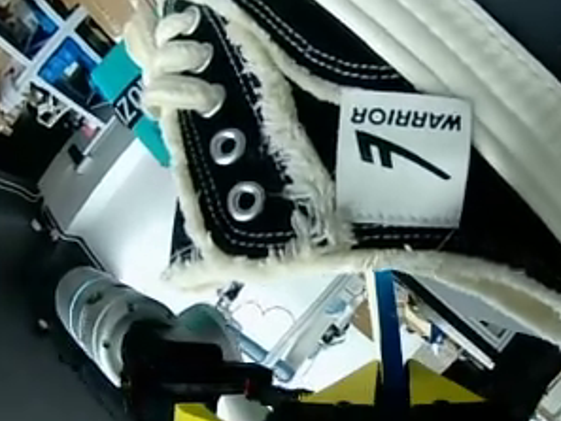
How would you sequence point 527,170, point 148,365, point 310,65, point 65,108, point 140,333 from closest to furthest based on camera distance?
point 527,170 < point 310,65 < point 148,365 < point 140,333 < point 65,108

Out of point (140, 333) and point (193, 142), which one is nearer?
point (193, 142)

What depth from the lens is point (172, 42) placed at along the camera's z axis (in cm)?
13.1

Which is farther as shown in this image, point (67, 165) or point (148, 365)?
point (67, 165)

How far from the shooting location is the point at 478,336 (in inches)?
46.26

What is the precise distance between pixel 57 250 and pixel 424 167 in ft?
11.542

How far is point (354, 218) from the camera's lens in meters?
0.105

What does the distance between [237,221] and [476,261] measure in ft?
0.218

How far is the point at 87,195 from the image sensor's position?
298.2 cm

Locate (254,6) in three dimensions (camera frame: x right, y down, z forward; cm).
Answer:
(-1.1, -6.3, 11.4)

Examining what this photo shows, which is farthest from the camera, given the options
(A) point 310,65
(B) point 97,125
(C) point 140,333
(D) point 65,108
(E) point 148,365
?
(B) point 97,125

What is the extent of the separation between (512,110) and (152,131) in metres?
0.468

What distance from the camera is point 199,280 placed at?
117 millimetres

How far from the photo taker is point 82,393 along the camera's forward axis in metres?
2.675

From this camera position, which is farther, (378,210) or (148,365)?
(148,365)

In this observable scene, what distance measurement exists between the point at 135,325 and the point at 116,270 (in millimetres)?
2884

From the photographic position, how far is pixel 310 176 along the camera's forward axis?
0.107 meters

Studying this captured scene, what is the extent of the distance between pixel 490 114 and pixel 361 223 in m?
0.046

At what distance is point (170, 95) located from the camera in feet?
0.409

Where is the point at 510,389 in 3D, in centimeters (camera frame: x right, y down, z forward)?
(105.6, 88.9, 153.2)

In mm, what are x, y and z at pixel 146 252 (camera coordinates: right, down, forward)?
(-1044, 309, 2925)

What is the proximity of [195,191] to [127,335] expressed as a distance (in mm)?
282

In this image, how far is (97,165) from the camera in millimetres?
2996
